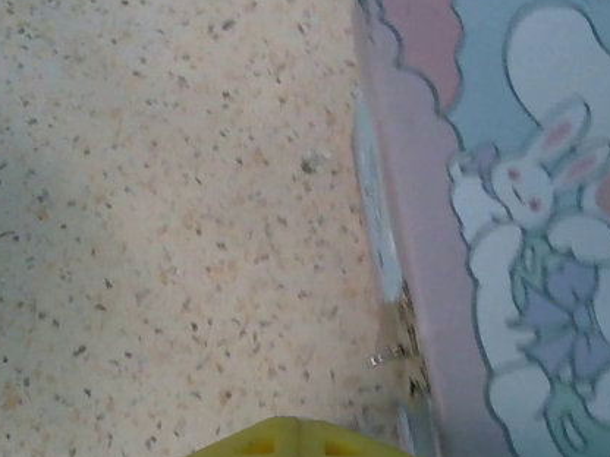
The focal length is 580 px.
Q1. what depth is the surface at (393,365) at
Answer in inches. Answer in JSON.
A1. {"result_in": 6.6}

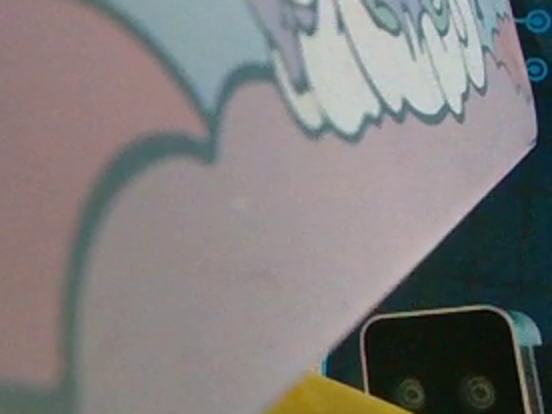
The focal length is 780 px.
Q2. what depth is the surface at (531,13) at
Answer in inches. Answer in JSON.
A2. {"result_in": 24.0}

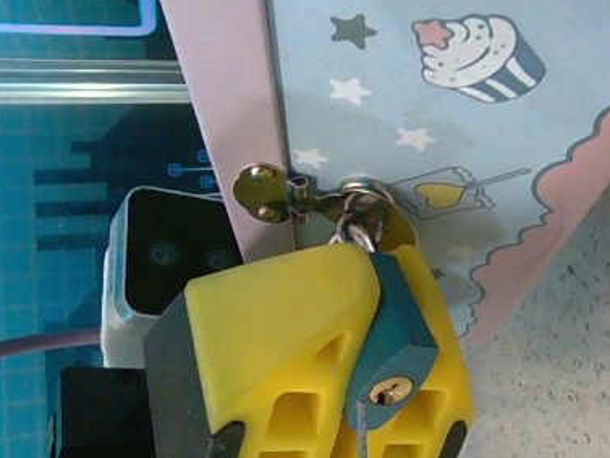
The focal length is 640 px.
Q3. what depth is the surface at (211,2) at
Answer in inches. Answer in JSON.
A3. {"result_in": 3.8}

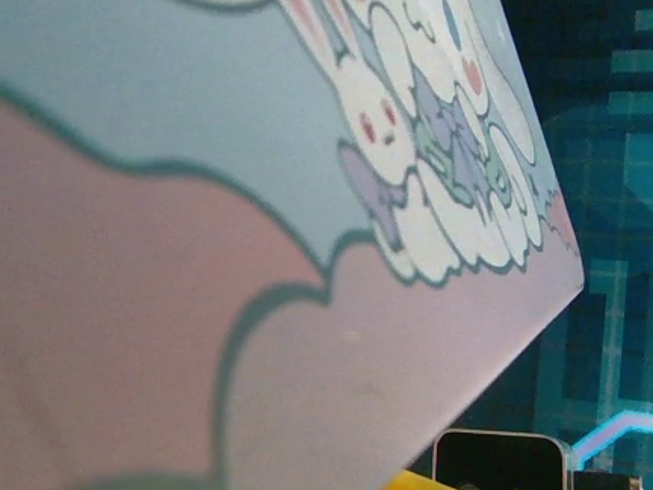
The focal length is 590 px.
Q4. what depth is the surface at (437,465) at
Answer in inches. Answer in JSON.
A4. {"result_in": 7.6}

